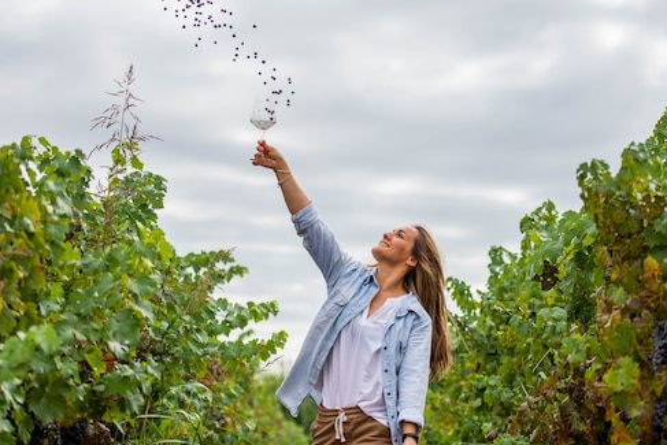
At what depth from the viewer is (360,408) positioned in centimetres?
542

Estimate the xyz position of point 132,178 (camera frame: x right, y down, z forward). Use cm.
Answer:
(-104, -23, 654)

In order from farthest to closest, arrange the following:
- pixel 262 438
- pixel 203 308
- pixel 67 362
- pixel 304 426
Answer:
1. pixel 304 426
2. pixel 262 438
3. pixel 203 308
4. pixel 67 362

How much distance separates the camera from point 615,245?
501 cm

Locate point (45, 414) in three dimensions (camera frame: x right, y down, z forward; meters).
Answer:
(-0.98, 0.65, 4.31)

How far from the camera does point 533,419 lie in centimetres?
610

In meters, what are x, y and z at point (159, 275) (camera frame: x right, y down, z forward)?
(-0.78, 0.24, 5.71)

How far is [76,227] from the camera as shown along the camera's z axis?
18.2ft

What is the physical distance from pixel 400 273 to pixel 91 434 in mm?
1583

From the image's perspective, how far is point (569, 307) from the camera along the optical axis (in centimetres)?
633

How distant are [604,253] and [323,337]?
4.40 ft

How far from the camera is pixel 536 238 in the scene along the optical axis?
24.6 ft

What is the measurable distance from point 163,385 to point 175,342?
0.76 ft

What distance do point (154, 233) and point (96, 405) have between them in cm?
153

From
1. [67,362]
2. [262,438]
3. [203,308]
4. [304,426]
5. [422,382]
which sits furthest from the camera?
[304,426]

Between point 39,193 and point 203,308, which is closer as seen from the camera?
point 39,193

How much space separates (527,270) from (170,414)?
217 cm

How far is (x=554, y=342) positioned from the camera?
626cm

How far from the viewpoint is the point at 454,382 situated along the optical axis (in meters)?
9.70

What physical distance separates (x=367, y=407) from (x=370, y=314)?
0.49 meters

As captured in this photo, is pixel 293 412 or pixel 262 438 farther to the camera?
pixel 262 438

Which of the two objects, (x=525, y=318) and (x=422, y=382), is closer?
(x=422, y=382)

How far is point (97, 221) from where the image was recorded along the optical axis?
20.0 ft
